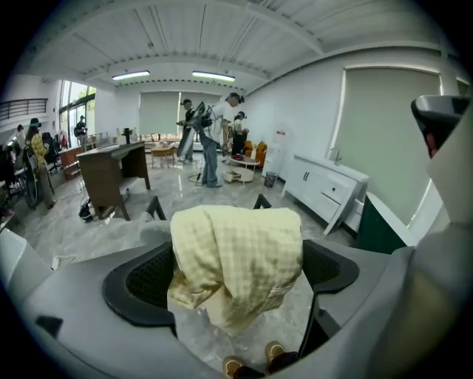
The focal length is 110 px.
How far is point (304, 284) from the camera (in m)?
0.64
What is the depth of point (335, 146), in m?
1.38
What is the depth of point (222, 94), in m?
3.58
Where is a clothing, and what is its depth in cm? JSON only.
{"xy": [209, 177], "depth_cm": 173.1}
